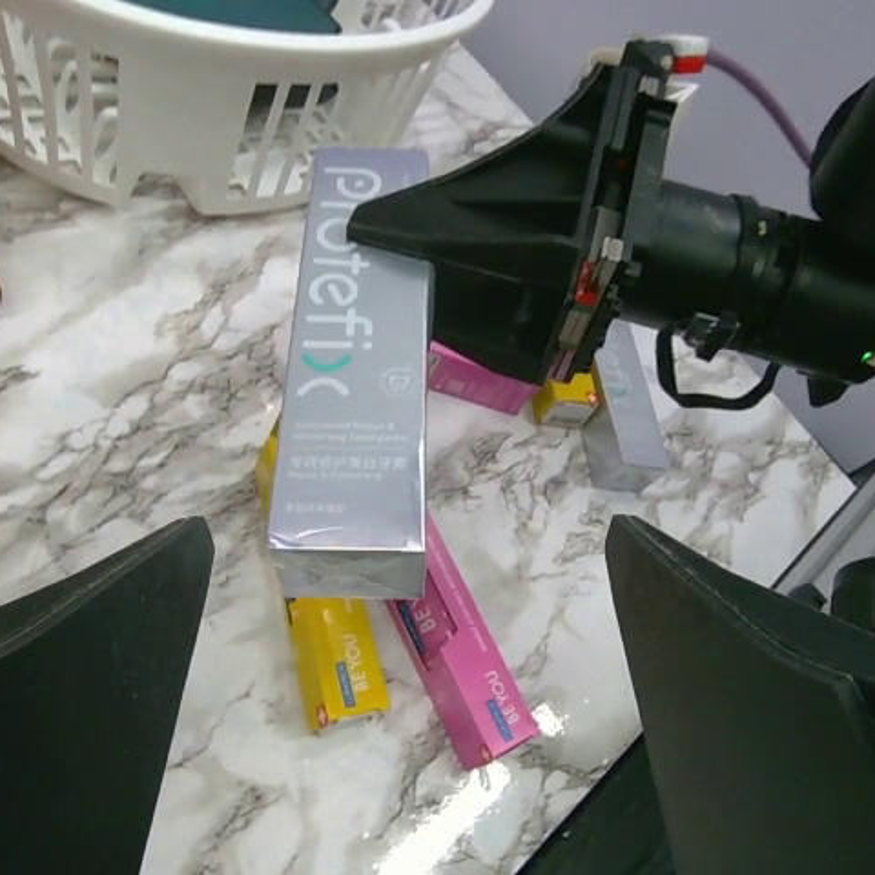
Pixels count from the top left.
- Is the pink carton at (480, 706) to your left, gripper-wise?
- no
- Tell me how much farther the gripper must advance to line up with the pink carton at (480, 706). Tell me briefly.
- 54 millimetres ahead.
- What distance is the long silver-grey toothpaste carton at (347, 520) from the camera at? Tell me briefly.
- Estimated at 193 millimetres.
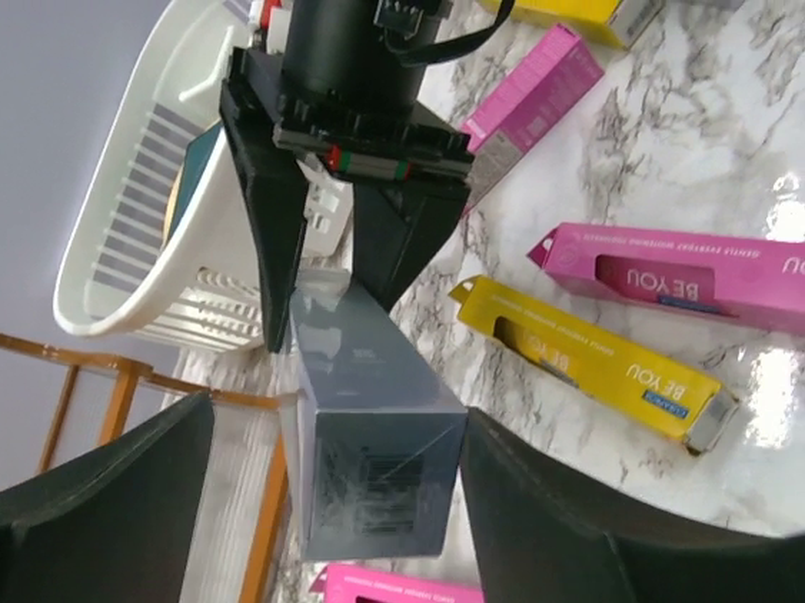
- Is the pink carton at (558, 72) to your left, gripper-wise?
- no
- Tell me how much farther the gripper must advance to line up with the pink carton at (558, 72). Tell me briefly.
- 305 millimetres ahead.
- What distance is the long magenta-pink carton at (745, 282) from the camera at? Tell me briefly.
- Estimated at 257 millimetres.
